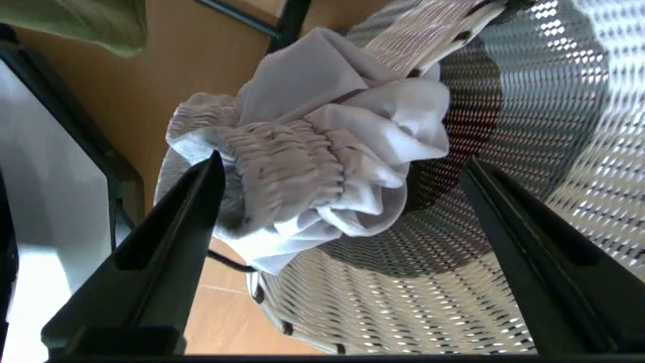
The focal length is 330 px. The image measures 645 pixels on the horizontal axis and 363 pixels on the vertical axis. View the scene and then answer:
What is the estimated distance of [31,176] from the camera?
36.6 cm

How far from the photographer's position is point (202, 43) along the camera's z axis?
1.794 feet

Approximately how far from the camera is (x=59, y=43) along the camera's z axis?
1.627 ft

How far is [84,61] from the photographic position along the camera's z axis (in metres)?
0.510

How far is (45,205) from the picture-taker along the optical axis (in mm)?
379

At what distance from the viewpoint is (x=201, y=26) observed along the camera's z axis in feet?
1.763

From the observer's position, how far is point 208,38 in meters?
0.547

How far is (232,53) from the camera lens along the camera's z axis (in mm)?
566
